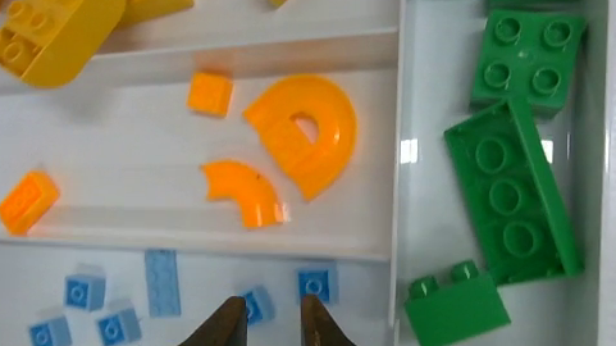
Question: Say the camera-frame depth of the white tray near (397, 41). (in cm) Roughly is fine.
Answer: It's 18 centimeters away.

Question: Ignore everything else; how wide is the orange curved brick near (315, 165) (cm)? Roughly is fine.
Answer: 4 centimeters wide.

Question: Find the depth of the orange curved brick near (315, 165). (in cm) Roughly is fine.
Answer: 21 centimeters from the camera.

